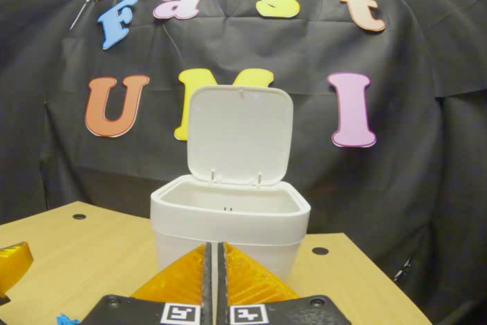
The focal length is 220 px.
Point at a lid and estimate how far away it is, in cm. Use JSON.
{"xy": [239, 115], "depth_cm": 40.1}
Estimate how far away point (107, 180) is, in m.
0.853
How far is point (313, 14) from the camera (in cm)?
71.2
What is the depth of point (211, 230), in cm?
23.6
